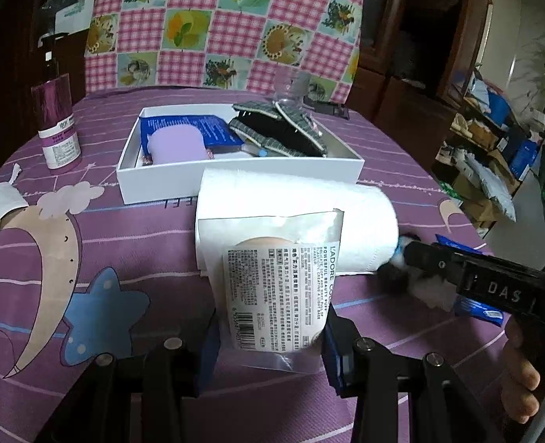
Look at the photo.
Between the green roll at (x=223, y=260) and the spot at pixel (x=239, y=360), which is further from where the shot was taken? Can't see any green roll
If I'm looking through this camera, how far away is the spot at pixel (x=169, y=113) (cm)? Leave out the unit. 32.9
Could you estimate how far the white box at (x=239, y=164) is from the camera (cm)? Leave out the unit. 22.1
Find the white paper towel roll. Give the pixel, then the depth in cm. (x=296, y=192), 15.9 centimeters
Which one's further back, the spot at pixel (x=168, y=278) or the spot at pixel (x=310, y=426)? spot at pixel (x=168, y=278)
